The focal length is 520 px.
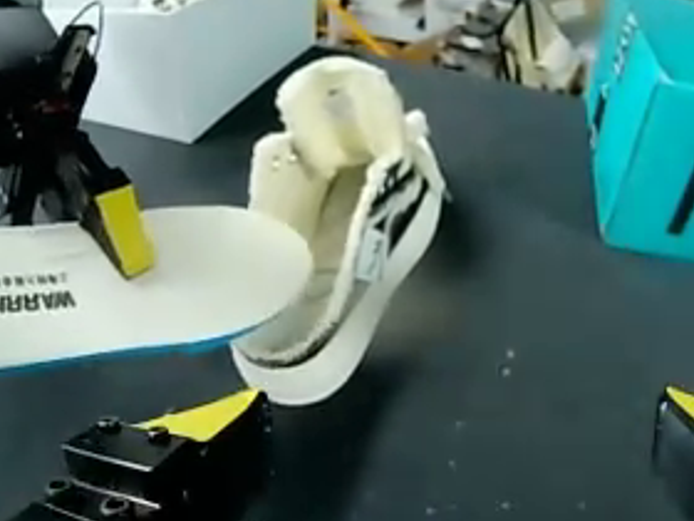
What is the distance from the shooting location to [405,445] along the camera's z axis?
288mm

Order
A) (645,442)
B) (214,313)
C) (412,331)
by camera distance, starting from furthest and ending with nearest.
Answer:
(412,331)
(645,442)
(214,313)

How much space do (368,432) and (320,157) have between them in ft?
0.609

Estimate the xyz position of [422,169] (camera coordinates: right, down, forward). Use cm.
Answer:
(5.5, -6.6, 37.7)

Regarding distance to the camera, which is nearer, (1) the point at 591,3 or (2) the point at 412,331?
(2) the point at 412,331

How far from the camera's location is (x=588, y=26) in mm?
1778

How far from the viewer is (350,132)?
362 mm

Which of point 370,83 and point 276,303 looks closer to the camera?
point 276,303

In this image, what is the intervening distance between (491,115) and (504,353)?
0.317 metres

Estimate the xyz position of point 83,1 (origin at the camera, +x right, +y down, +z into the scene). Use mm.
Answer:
(-449, -389, 693)

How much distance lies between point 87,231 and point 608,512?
30.5cm

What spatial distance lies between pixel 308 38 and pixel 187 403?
1.783 feet

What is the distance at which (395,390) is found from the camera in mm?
315

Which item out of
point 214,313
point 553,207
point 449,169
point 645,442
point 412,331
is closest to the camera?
point 214,313

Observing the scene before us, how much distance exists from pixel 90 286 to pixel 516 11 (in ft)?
5.933

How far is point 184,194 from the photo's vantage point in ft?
1.518

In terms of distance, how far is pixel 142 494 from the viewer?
0.071 m

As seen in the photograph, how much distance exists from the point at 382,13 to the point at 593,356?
8.032 feet

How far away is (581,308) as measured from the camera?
1.146ft

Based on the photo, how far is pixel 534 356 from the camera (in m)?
0.325

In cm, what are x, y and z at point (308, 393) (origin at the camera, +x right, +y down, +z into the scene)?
(-2.5, 7.8, 30.3)

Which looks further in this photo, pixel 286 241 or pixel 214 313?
pixel 286 241

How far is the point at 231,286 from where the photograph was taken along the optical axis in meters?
0.248
